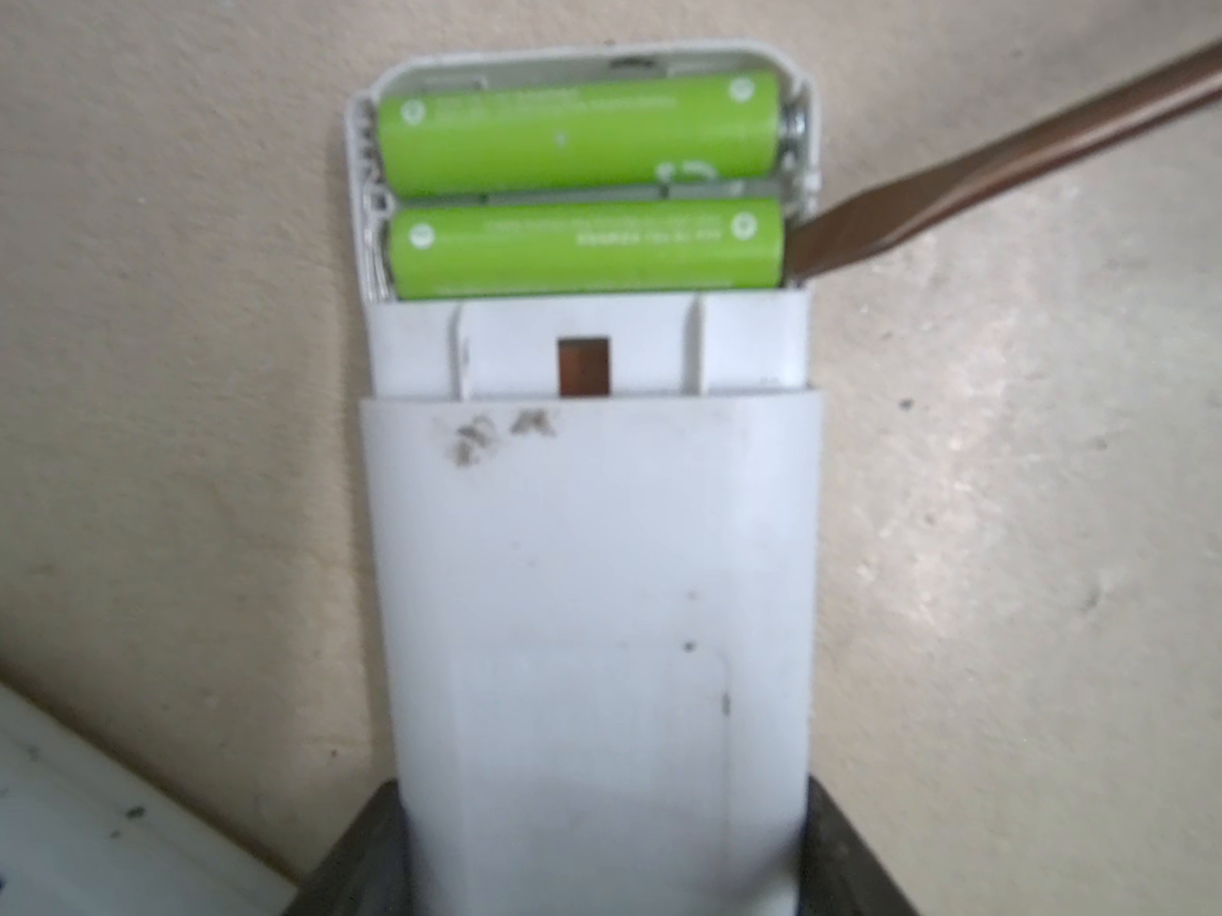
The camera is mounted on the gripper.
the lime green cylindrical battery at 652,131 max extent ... 41 mm
